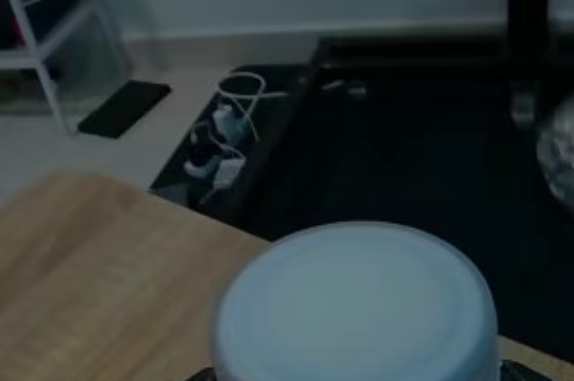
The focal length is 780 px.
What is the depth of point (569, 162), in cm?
127.8
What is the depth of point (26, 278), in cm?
35.5
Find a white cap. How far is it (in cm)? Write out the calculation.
Pixel: (353, 337)
Opposite edges: (213, 352), (497, 352)
Size in the image = 497 − 213 = 284 px
Real size ≈ 3.4 cm
Depth = focal length × real size ÷ size in the image = 780 × 3.4 ÷ 284 = 9.3 cm
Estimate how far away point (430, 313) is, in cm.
9.3
